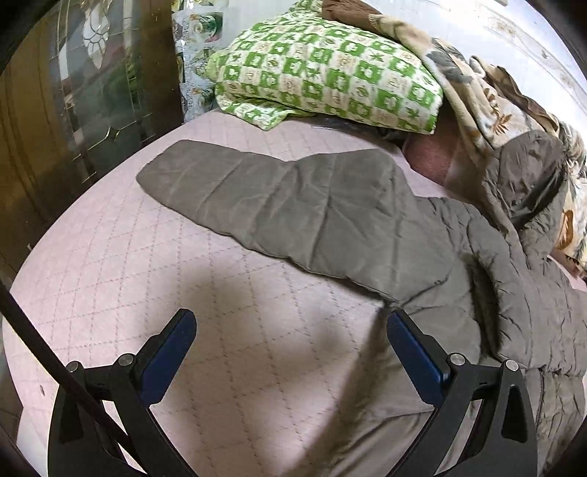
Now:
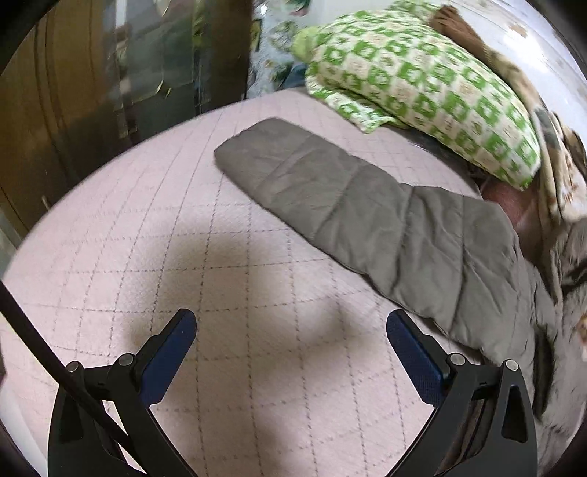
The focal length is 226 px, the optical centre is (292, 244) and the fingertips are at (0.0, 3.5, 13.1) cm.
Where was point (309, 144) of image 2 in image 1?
[203, 153]
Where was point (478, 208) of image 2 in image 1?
[351, 158]
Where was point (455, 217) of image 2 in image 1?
[326, 172]
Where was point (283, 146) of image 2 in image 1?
[183, 160]
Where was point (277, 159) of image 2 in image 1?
[176, 172]
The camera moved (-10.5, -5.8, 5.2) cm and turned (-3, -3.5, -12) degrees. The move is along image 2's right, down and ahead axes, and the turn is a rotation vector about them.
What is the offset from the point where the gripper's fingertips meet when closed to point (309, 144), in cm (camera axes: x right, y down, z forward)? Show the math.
Match in image 1: (203, 153)
Lens distortion: too large to triangulate
Depth ≈ 25.7 cm
Right of the camera ≈ 2.0 cm
Down from the camera ≈ -12.3 cm
From the fingertips = (right, down, depth) - fingertips = (2.0, -12.3, 25.7) - (0.0, 3.5, 13.1) = (2.0, -15.8, 12.6) cm
Between the fingers? no
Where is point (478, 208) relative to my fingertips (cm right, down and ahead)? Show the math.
Match in image 1: (351, 158)
Lens distortion: too large to triangulate
Depth ≈ 19.2 cm
Right of the camera ≈ 21.4 cm
Down from the camera ≈ -4.1 cm
From the fingertips = (right, down, depth) - fingertips = (21.4, -4.1, 19.2) - (0.0, 3.5, 13.1) = (21.4, -7.6, 6.1) cm
Between the fingers? no
